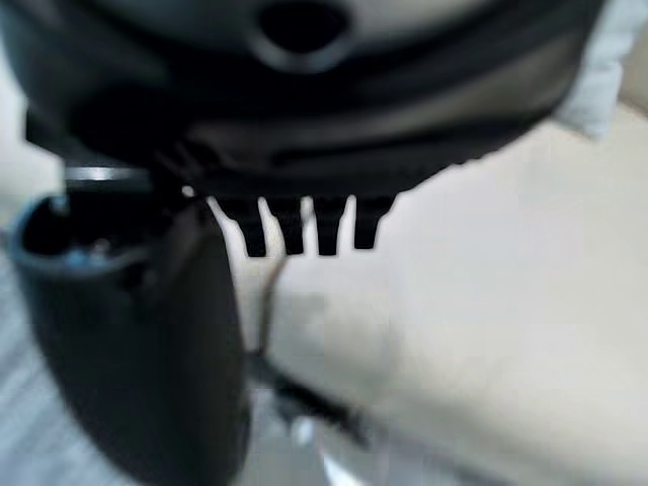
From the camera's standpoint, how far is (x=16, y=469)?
48.7cm

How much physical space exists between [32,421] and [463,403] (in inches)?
27.49

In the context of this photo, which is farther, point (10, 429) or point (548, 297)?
point (10, 429)

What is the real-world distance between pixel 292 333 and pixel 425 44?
0.255 meters

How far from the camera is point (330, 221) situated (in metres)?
0.113

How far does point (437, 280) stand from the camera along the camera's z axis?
26.8 centimetres

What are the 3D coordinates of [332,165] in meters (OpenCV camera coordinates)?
(0.002, -0.018, 0.063)

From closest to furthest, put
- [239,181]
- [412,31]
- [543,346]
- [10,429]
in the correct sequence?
[412,31] < [239,181] < [543,346] < [10,429]

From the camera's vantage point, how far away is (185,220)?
73 mm

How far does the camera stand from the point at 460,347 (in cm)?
24.7

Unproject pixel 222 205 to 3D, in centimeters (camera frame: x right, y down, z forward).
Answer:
(-3.0, -1.4, 8.9)

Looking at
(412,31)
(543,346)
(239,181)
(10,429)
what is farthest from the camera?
(10,429)

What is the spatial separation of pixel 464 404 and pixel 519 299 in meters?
0.102

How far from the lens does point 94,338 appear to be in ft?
0.218

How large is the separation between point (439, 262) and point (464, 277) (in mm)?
24

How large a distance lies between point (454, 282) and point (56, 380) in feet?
0.871

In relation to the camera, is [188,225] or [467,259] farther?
[467,259]

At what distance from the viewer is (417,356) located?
24.8 cm

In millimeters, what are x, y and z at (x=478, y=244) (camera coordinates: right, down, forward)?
(146, -8, 288)

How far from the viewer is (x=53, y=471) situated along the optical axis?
19.39 inches

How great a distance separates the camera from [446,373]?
24.5 centimetres

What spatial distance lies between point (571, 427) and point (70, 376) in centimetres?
31.3

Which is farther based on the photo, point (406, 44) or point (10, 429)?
point (10, 429)
